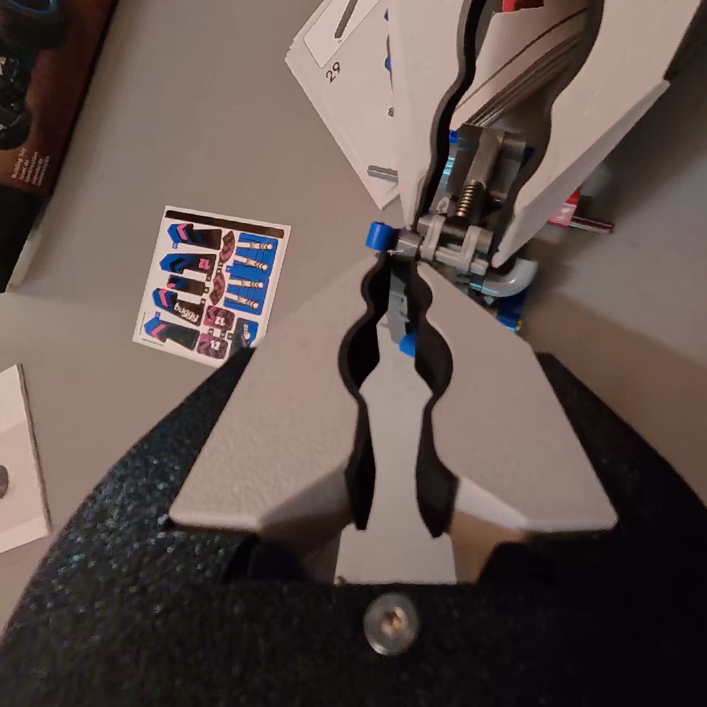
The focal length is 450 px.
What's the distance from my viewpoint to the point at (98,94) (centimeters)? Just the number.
28.7
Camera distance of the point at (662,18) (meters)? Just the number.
0.090
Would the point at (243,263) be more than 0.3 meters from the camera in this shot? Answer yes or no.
No
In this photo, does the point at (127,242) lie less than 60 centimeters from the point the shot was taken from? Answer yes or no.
Yes
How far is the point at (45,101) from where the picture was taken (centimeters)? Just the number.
27.4
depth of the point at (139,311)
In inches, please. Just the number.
10.6
